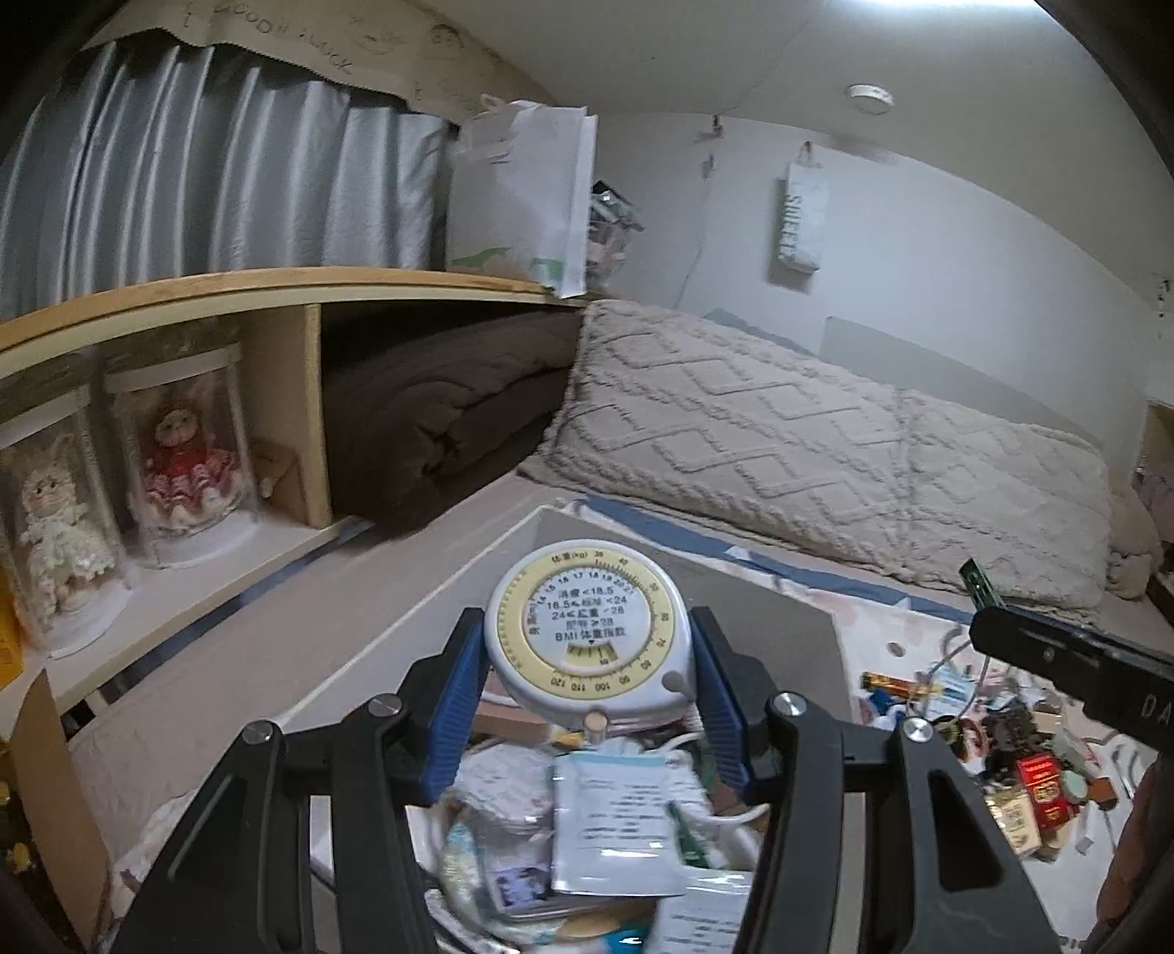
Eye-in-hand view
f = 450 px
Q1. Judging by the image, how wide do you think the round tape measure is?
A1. about 5.0 cm

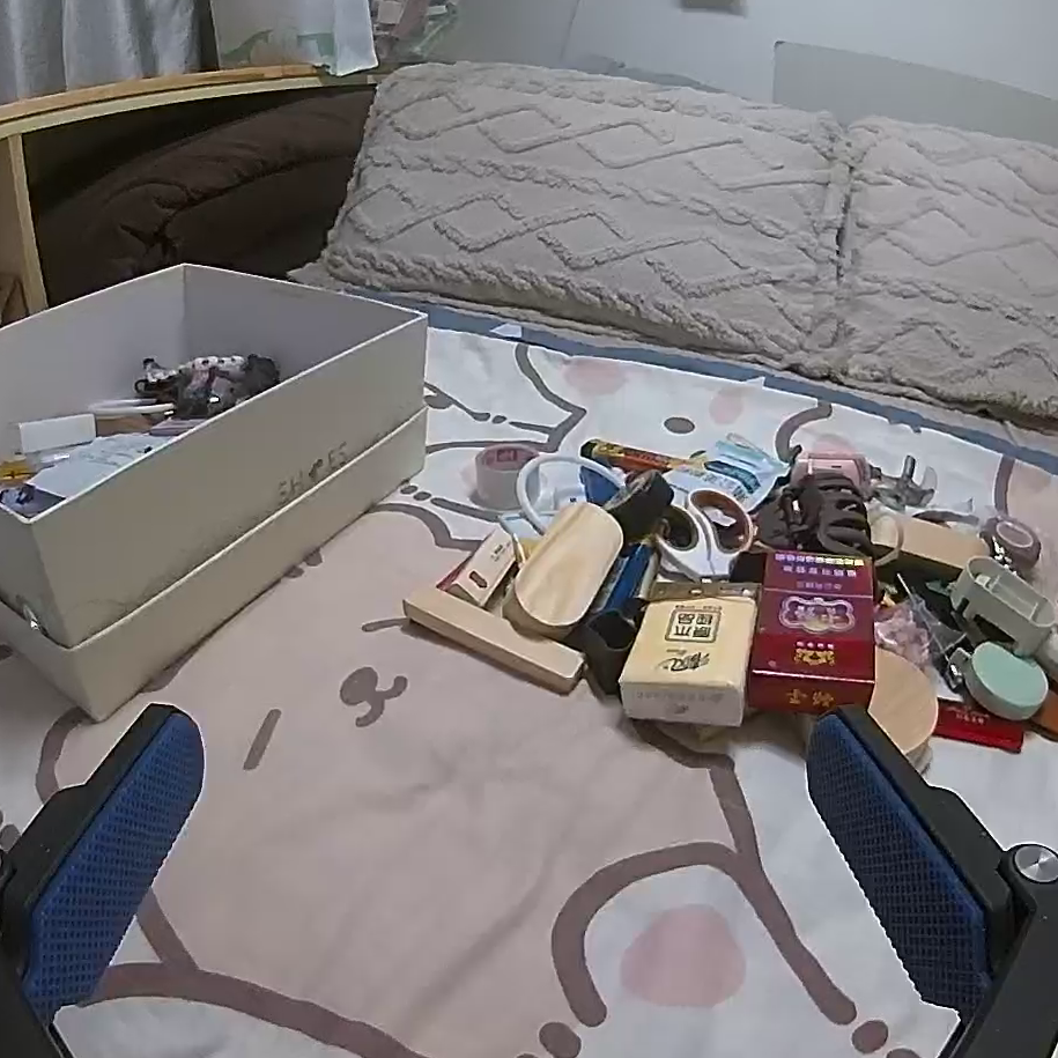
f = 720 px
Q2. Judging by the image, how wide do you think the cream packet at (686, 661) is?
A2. about 5.1 cm

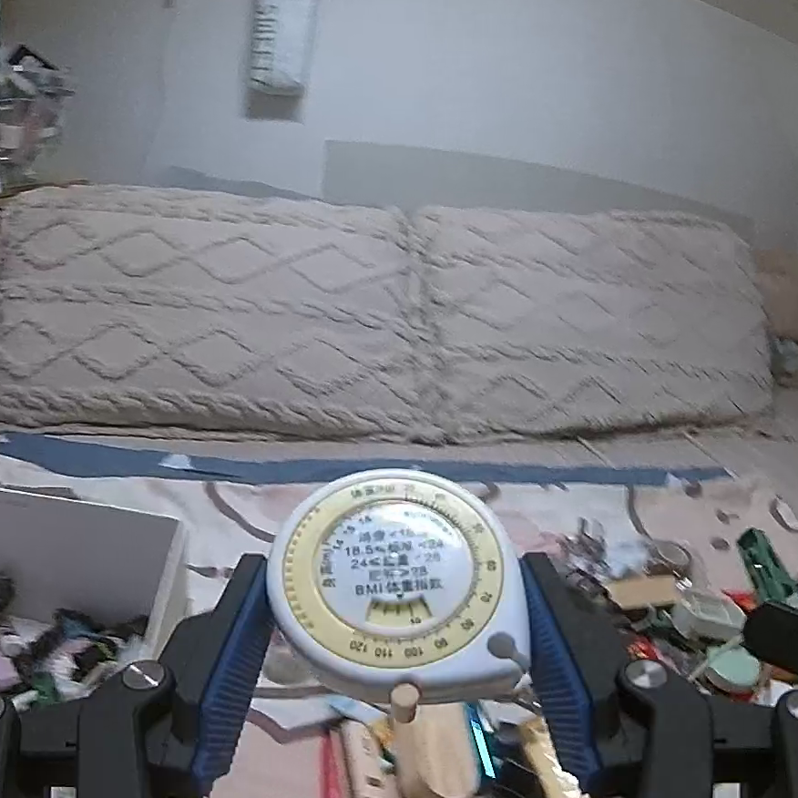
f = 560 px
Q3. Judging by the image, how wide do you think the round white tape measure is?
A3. about 5.1 cm

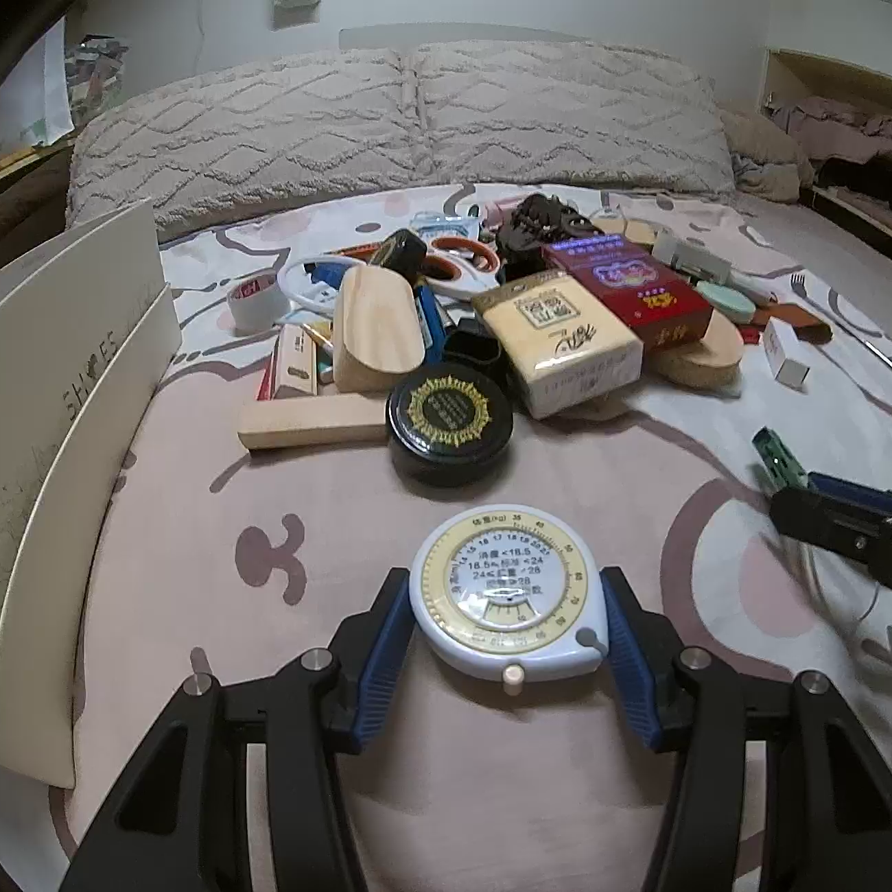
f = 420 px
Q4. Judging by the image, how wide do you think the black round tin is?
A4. about 4.8 cm

